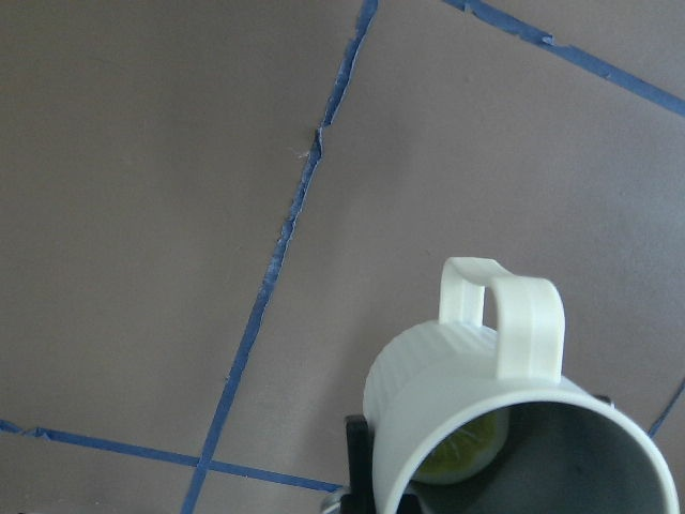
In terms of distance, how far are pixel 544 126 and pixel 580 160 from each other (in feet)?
0.132

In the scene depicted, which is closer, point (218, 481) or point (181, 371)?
point (181, 371)

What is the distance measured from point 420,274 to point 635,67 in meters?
0.210

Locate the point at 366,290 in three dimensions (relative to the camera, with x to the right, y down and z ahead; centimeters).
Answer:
(1.8, 2.3, 37.9)

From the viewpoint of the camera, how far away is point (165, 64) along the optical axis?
0.307 m

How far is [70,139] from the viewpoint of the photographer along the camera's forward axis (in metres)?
0.313

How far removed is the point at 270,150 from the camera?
33.3 cm

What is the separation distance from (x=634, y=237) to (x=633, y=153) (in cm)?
6.8

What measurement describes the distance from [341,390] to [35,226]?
0.252 m

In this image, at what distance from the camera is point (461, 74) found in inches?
13.15

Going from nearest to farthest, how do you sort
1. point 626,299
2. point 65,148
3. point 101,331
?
1. point 65,148
2. point 101,331
3. point 626,299

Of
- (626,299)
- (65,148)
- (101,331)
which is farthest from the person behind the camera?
(626,299)

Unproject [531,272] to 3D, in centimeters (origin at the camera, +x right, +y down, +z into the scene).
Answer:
(14.9, 1.0, 39.5)

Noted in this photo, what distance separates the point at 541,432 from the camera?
18.9cm

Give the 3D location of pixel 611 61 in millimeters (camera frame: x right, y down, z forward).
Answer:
(187, -138, 345)

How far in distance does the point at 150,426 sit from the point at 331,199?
9.02 inches

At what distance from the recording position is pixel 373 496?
6.13 inches

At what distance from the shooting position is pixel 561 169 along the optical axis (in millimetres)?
368

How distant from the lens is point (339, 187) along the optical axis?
0.349 meters

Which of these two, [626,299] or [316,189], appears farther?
[626,299]

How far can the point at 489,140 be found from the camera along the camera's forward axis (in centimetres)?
35.3

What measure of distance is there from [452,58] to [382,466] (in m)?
0.271

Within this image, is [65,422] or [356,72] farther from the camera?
[65,422]
